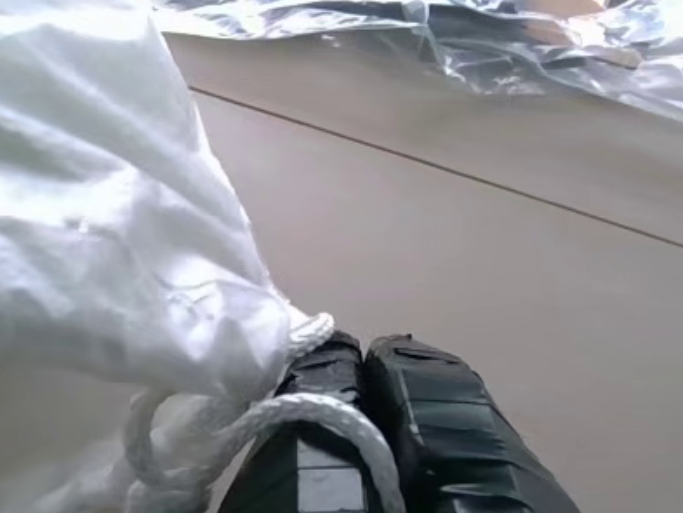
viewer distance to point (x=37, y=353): 7 cm
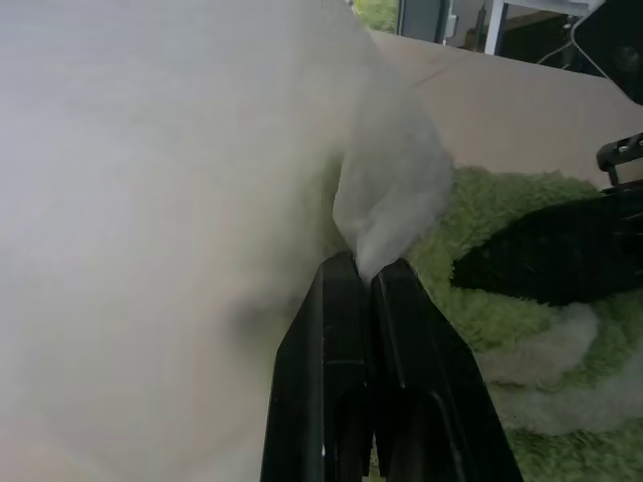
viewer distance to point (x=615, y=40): 12 cm
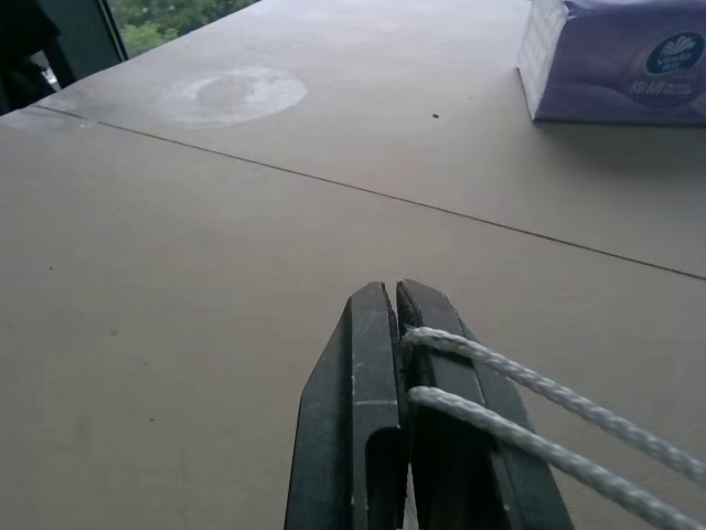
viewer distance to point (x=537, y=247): 21 cm
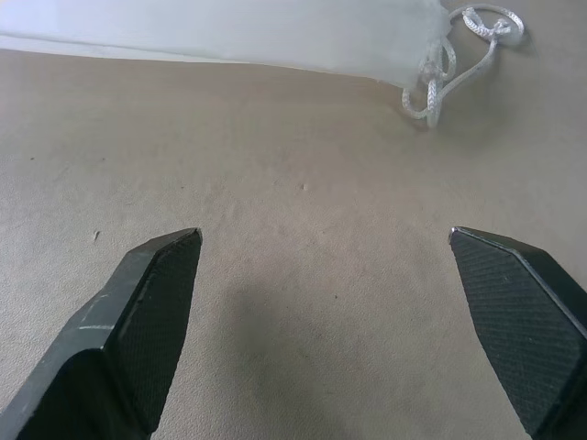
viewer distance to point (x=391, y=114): 17 cm
